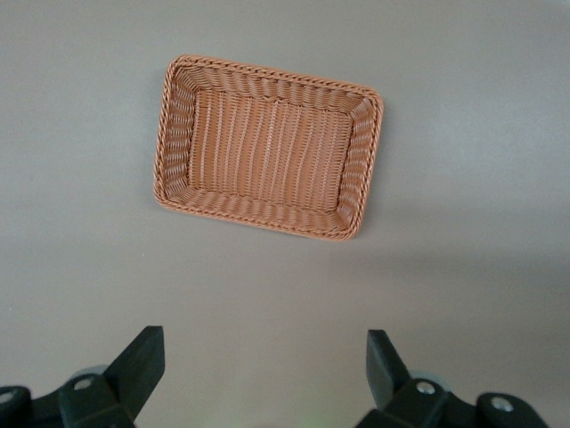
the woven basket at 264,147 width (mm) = 244
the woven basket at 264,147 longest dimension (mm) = 342
